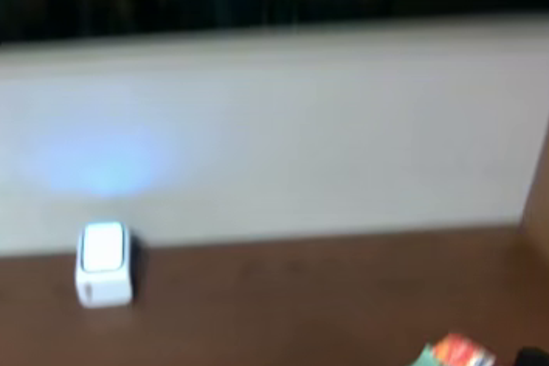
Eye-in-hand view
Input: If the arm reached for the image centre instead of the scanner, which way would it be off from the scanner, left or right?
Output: right
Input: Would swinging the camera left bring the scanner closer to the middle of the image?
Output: yes
